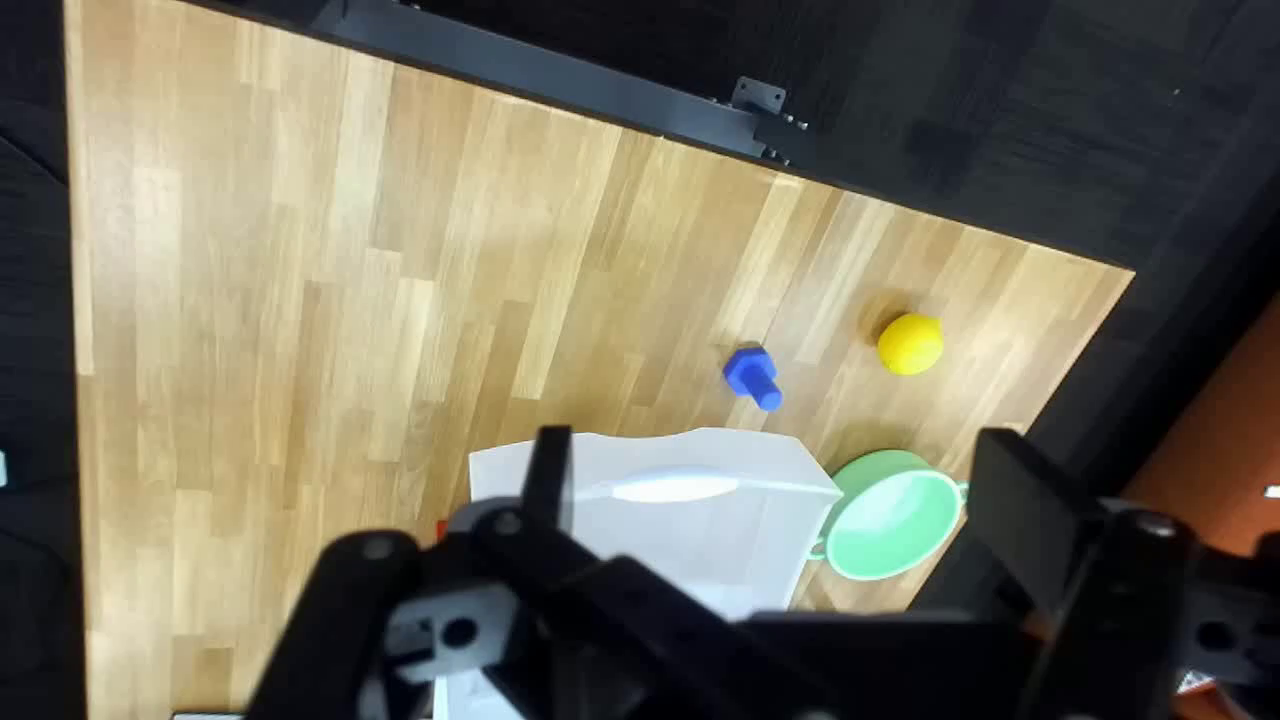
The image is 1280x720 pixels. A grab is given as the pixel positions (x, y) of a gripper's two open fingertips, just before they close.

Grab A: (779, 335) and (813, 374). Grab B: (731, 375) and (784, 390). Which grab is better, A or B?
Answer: B

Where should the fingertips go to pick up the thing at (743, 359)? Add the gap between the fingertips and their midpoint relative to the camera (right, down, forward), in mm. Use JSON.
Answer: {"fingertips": [[733, 406], [790, 369]], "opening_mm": 62, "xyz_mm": [112, 23, 671]}

